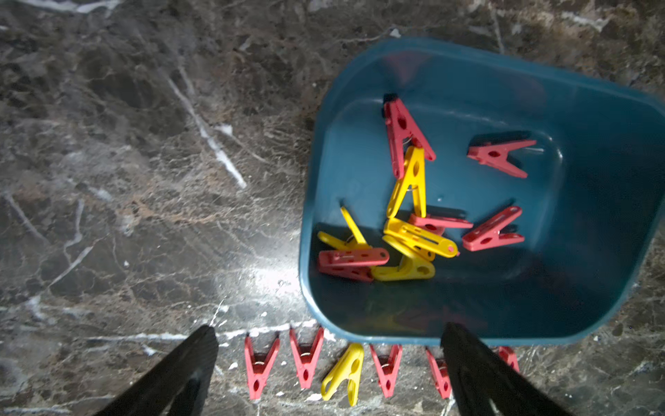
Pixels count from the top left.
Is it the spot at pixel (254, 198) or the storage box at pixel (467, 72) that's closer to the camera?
The storage box at pixel (467, 72), I think.

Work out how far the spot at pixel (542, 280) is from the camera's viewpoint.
It's about 8.7 inches away.

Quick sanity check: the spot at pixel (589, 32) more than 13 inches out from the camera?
no

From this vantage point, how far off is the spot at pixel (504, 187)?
It's about 8.3 inches away.

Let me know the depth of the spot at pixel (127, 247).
Roughly 7.1 inches from the viewpoint.

